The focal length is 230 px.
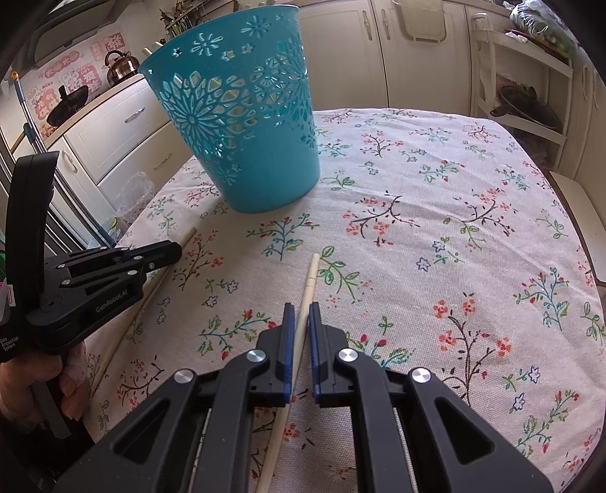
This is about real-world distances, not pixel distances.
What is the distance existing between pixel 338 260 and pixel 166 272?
151mm

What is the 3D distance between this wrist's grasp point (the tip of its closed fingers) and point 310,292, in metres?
0.016

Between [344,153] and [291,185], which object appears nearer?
[291,185]

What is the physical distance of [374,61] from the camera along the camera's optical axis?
66.7cm

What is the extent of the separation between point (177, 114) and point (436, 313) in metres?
0.208

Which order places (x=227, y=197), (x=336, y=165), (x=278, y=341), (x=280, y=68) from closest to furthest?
(x=278, y=341) → (x=280, y=68) → (x=227, y=197) → (x=336, y=165)

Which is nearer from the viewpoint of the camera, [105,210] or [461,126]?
[461,126]

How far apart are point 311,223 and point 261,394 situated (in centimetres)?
13.3

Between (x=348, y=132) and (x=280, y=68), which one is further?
(x=348, y=132)

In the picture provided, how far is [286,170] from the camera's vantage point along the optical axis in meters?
0.174

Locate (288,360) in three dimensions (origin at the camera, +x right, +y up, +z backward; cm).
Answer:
(-0.5, -3.9, -7.9)

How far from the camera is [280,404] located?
6.6 centimetres

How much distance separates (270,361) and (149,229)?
0.805 feet

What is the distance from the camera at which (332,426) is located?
0.288ft

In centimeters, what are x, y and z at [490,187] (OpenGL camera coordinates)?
(16.8, 6.0, -15.2)

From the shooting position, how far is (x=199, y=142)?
0.473ft

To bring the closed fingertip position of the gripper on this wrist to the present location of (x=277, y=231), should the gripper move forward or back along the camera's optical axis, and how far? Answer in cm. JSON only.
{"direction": "forward", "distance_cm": 5.1}

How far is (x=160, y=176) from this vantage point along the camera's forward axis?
41.97 inches

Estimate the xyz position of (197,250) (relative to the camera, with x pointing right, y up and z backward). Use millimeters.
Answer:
(-93, 3, -191)

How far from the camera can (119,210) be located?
753 millimetres

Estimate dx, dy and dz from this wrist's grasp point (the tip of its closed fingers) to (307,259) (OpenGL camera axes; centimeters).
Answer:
(0.2, 3.3, -2.7)

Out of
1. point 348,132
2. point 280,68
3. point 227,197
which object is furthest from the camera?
point 348,132

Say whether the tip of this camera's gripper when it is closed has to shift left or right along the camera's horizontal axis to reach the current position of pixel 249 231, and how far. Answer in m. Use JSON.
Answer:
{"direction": "left", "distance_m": 0.045}

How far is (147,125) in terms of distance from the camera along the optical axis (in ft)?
2.935

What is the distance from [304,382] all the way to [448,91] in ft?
3.501

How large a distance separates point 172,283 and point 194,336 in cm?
5.9

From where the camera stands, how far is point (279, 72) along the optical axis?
0.115 m
